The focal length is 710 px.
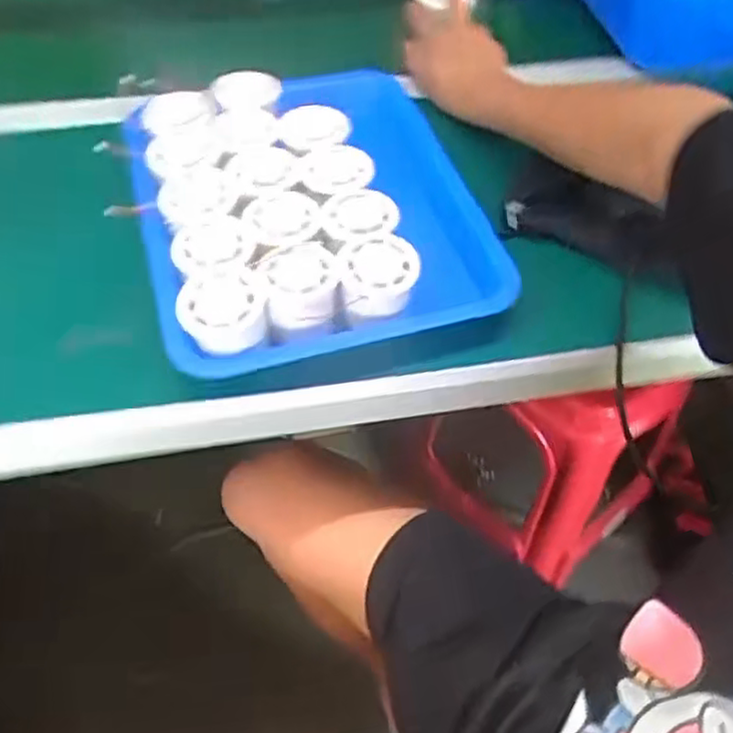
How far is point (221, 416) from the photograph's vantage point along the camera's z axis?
20.21 inches

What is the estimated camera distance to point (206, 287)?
1.607ft

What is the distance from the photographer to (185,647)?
1133 mm

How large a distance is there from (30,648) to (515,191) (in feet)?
3.093

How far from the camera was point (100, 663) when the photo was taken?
1.089 m

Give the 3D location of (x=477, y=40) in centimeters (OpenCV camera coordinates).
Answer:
(11.9, -35.0, 76.6)

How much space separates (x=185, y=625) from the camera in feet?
3.723

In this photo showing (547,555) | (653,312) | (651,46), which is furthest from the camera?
(547,555)

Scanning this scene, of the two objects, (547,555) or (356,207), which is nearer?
(356,207)

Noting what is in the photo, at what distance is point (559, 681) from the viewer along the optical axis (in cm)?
51.5

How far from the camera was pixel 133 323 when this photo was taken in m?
0.673

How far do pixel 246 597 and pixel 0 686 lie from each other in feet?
1.202

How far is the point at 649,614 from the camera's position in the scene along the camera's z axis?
0.379 m

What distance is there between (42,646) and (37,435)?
2.319ft

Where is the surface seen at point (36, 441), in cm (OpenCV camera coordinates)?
(-23.2, 5.3, 50.2)

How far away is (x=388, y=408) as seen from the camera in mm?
548

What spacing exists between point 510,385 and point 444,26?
40.4 centimetres

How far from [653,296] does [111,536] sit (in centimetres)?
86.5

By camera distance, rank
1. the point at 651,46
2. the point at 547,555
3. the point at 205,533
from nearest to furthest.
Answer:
1. the point at 651,46
2. the point at 547,555
3. the point at 205,533

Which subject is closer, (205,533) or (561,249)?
(561,249)

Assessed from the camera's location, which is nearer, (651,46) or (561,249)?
(561,249)

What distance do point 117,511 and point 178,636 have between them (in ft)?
0.766

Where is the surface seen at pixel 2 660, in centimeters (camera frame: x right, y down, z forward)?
(-52.1, 42.1, 102.2)
